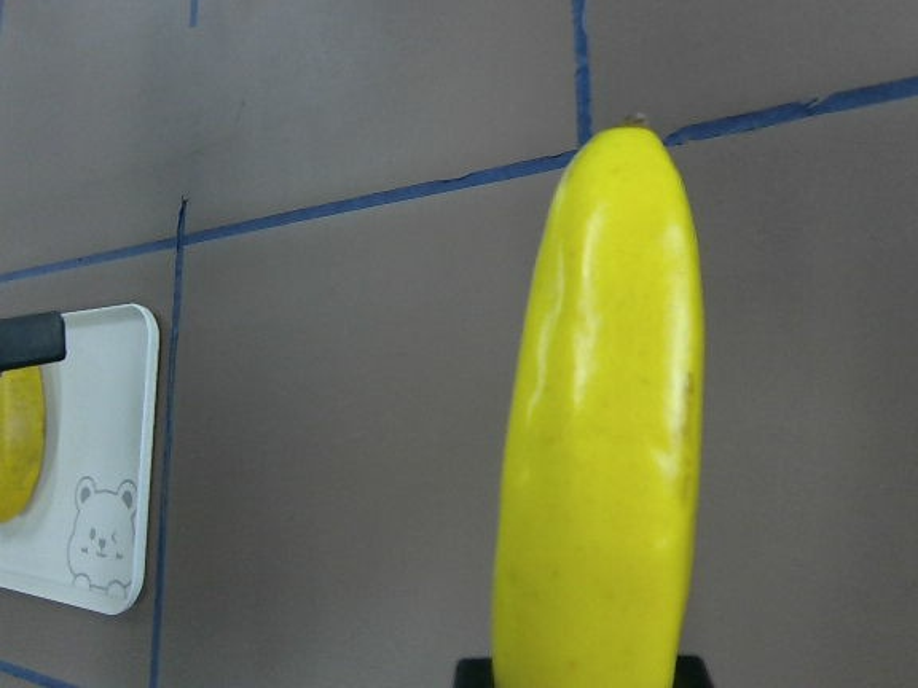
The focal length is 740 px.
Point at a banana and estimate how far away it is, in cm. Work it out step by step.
Location: (603, 432)
Edge pixels: (512, 401), (699, 416)
Size in pixels = sqrt((699 - 512)^2 + (416 - 401)^2) = 188 px
Actual size ≈ 3.3 cm
Distance = focal length * actual size / size in pixels = 740 * 3.3 / 188 = 13.0 cm
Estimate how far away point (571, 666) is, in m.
0.119
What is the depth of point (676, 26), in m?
0.428
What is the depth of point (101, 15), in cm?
78.2
